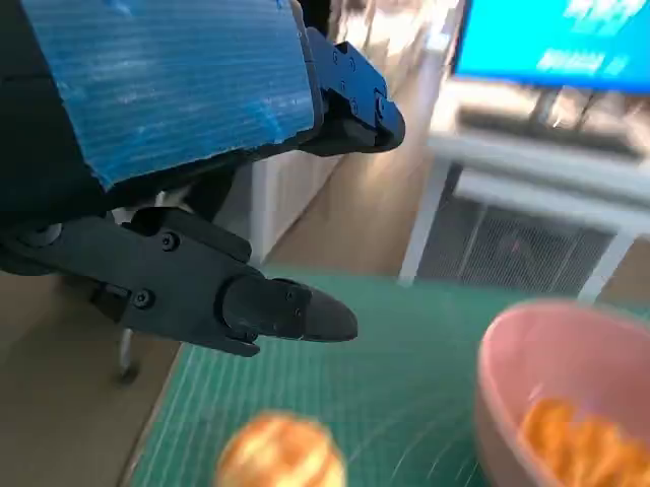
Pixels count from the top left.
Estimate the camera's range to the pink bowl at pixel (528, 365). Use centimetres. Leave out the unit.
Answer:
29.5
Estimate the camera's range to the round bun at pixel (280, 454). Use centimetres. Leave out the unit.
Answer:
20.3
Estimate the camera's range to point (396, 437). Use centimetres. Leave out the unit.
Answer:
29.5
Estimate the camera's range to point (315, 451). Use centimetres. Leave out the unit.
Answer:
20.9
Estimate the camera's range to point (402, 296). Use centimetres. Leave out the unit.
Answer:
44.1
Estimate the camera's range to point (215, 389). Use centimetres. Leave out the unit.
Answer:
30.7
